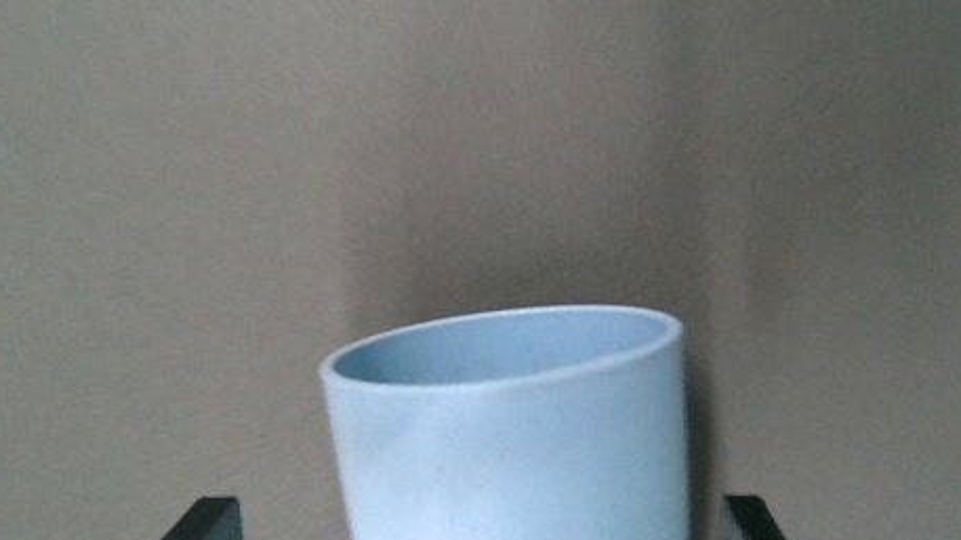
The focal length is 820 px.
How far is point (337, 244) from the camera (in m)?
0.224
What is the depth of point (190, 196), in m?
0.225
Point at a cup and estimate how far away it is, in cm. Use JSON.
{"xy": [509, 444], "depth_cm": 15.3}
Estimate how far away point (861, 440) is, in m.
0.221
